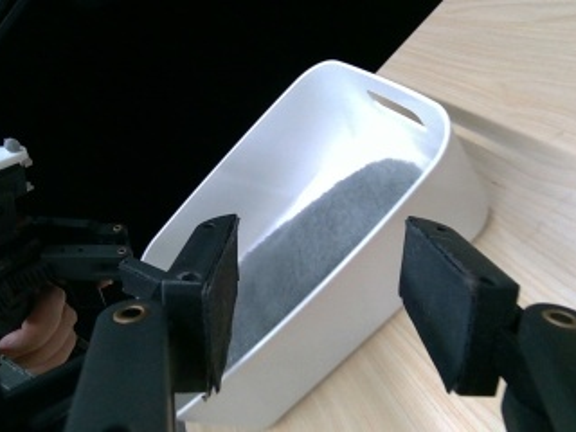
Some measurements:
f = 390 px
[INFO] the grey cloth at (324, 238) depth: 29cm
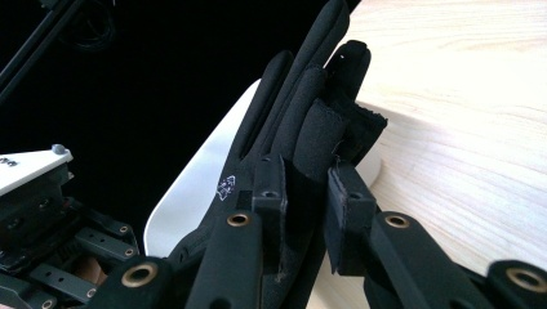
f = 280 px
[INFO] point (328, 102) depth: 10cm
